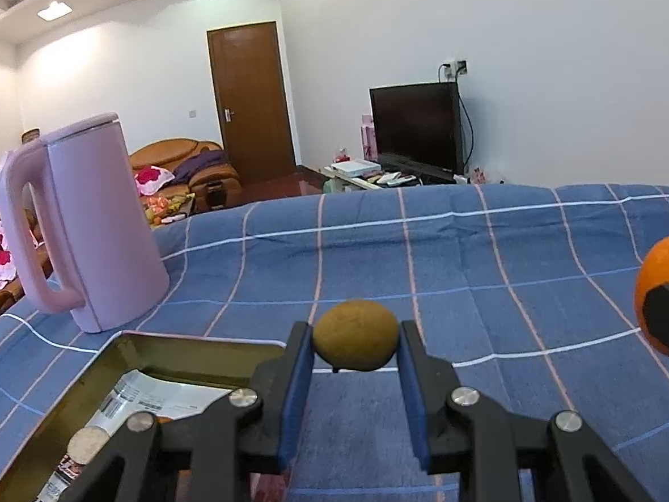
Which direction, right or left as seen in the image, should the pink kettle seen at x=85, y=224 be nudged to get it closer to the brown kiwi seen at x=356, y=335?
Right
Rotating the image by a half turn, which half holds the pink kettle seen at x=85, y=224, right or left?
Right
